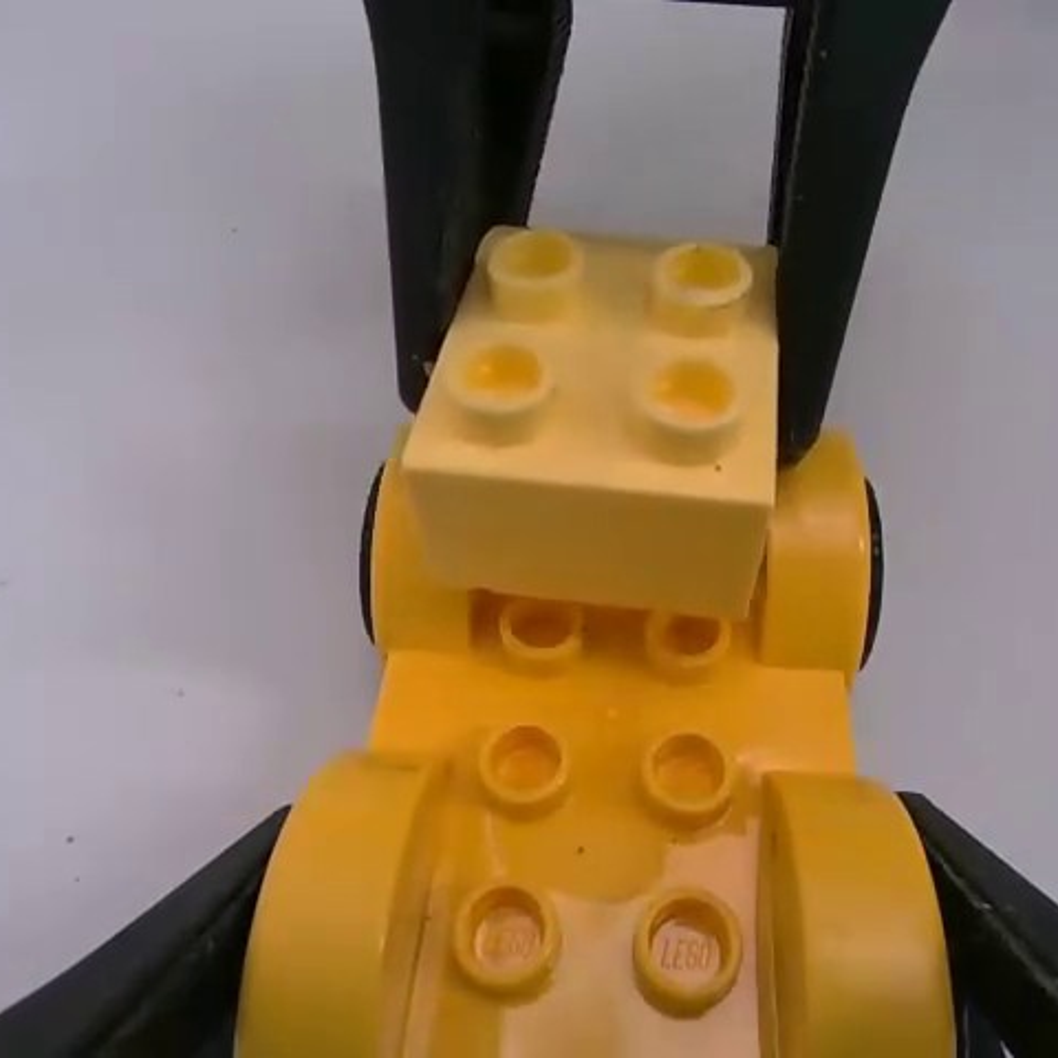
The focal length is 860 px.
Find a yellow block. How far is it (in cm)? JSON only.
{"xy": [589, 457], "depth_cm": 7.6}
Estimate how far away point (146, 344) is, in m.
0.158
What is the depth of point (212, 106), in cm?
21.5
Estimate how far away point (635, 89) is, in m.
0.223
